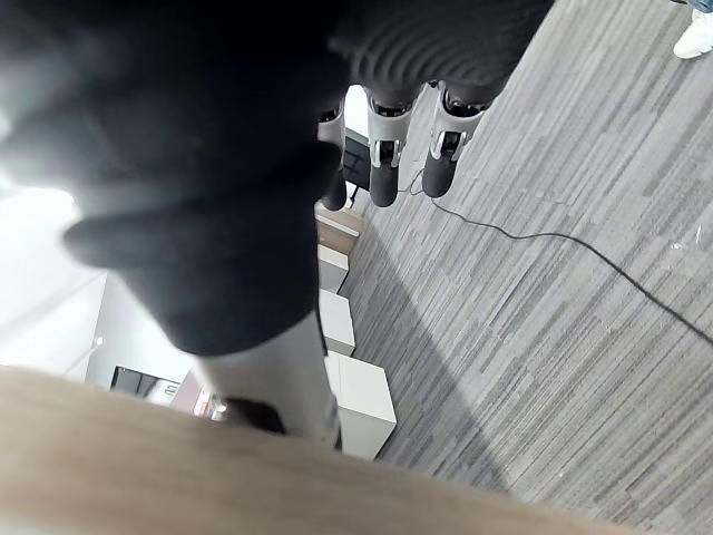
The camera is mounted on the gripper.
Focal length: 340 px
> So how far away from us is the surface at column 549, row 181 in this picture (meters)?
1.151 m
> Find the depth of the surface at column 281, row 425. I need it in meters.
0.089 m
> Checking: how far is the surface at column 247, row 331 from my camera right now (meters)?
0.066 m
> The surface at column 604, row 245 vs the surface at column 110, row 410: is the first one nearer the camera? Yes or no?
No
> The surface at column 616, row 16 is how far from the camera (meters)?
1.113 m
